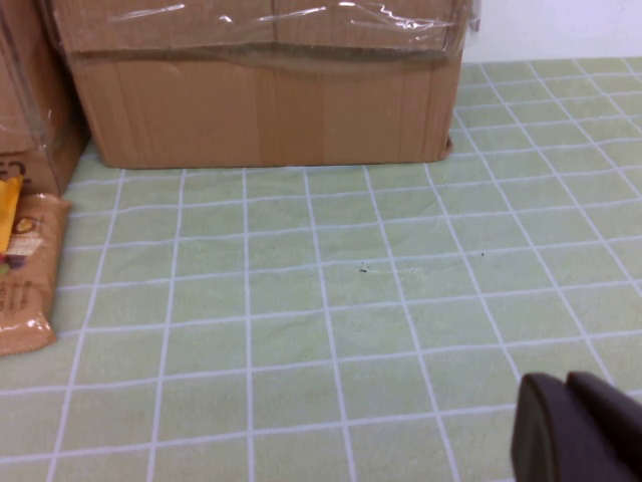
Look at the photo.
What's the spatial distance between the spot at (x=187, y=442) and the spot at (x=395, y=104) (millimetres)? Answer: 288 millimetres
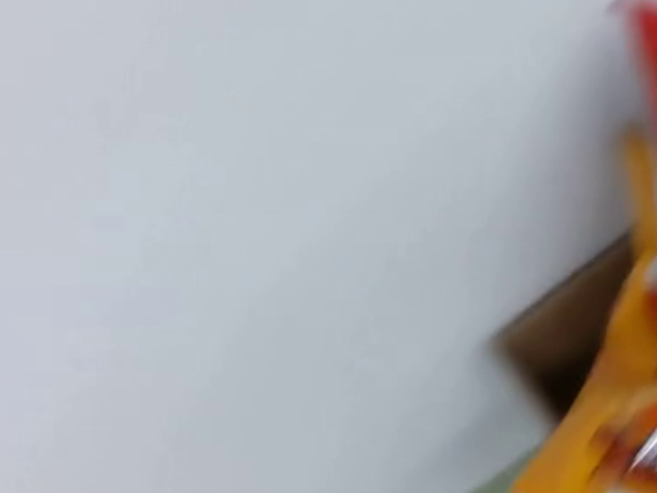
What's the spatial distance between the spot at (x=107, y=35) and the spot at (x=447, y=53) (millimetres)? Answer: 173 millimetres
